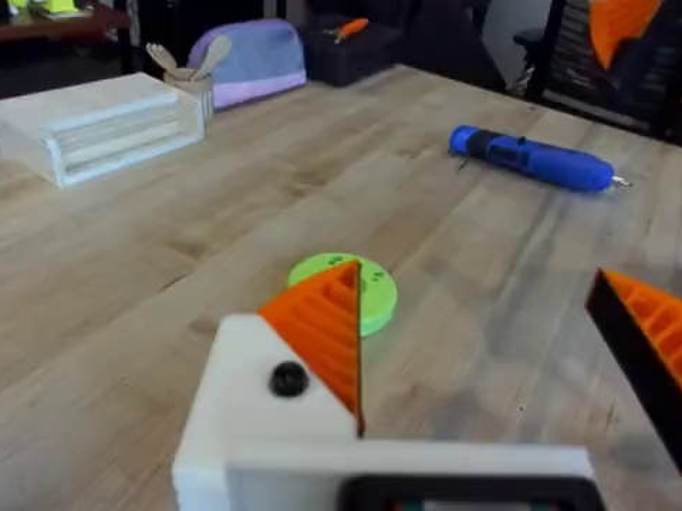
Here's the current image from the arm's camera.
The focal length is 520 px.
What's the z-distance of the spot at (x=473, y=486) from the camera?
Around 3 inches.
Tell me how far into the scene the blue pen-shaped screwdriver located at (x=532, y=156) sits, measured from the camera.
Around 26 inches.
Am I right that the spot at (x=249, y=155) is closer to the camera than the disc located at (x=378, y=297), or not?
no
